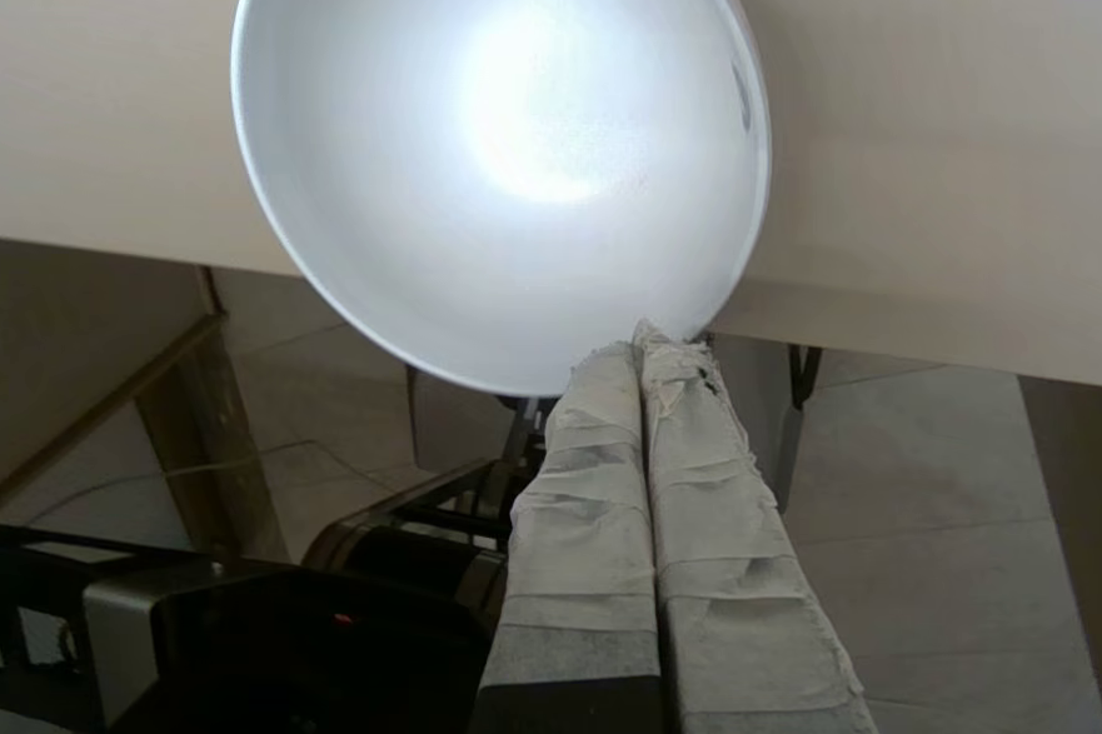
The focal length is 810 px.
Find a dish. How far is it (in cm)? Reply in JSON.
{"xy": [500, 166], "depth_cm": 20.9}
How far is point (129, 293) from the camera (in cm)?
136.6
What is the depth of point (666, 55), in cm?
18.3
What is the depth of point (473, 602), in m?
0.549
